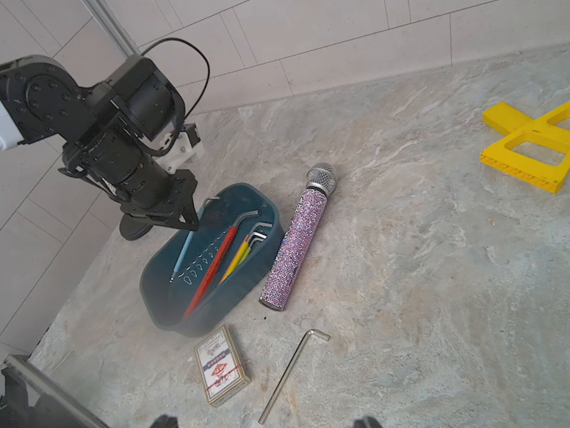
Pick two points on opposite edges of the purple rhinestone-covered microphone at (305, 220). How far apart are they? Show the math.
Physical size: about 23.3 cm
Opposite edges: (272, 308), (328, 163)
Apparent size = sqrt((328 - 272)^2 + (308 - 163)^2) = 155 px
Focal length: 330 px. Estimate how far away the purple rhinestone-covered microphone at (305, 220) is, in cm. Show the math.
Depth = focal length * physical size / apparent size = 330 * 23.3 / 155 = 49.6 cm
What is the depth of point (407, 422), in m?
0.335
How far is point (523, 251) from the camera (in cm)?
36.7
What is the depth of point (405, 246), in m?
0.436
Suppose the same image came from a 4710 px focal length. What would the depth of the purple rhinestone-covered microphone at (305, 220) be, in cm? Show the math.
Depth = focal length * physical size / apparent size = 4710 * 23.3 / 155 = 708.0 cm
